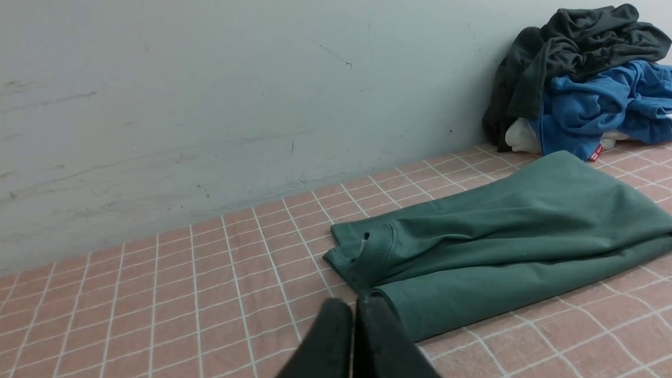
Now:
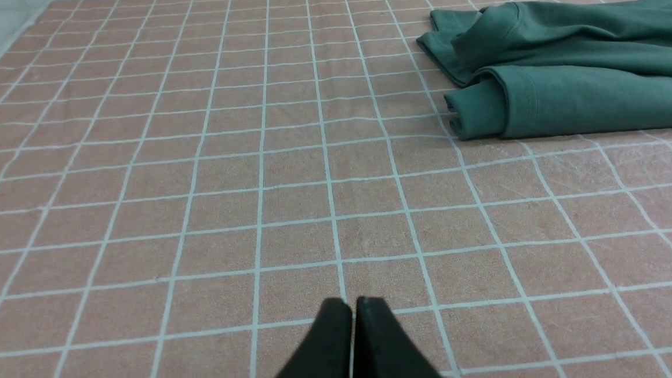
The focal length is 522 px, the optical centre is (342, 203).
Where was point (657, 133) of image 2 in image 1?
[522, 312]
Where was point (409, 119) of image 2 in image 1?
hidden
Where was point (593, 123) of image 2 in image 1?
[470, 317]
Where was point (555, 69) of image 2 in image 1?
[430, 279]
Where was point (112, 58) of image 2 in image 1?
[54, 334]
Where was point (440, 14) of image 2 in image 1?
[338, 228]
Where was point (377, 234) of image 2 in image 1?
out of view
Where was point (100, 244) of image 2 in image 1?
out of view
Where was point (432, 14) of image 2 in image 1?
[332, 228]
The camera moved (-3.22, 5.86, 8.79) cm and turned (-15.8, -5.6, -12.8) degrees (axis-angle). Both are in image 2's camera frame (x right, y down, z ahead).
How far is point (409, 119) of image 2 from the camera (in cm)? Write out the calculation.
Match in image 1: hidden, so can't triangulate
Depth by eye: about 42.0 cm
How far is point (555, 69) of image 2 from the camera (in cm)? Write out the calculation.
Match in image 1: (430, 279)
Lens distortion: small
Corrected for the turn = (430, 279) rotated by (15.8, 5.6, 12.8) degrees = (479, 159)
Disparity in y = 159 - 69 = 90 px
Pixels from centre = 159 - 203 = -44 px
Depth = (focal length * move down - pixels from centre * move ahead) / disparity = (522 * 5.86 - (-44) * 8.79) / 90 = (3058.92 - (-386.76)) / 90 = 3445.68 / 90 = 38.3 cm
